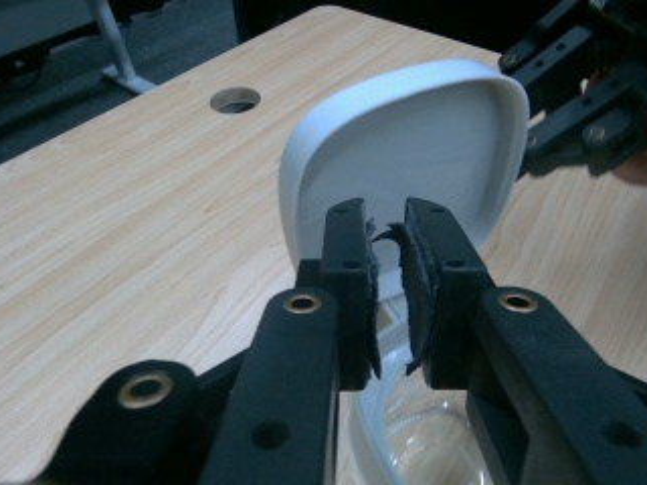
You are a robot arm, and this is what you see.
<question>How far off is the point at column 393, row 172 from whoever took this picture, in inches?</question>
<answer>Roughly 5.8 in</answer>
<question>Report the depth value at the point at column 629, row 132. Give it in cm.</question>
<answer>Roughly 14.3 cm</answer>
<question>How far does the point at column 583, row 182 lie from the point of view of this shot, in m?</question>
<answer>Roughly 0.343 m</answer>
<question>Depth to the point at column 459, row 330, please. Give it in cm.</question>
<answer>Roughly 8.2 cm</answer>
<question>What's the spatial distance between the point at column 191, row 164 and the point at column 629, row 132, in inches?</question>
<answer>Roughly 12.3 in</answer>
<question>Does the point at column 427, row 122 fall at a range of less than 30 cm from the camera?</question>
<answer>Yes</answer>
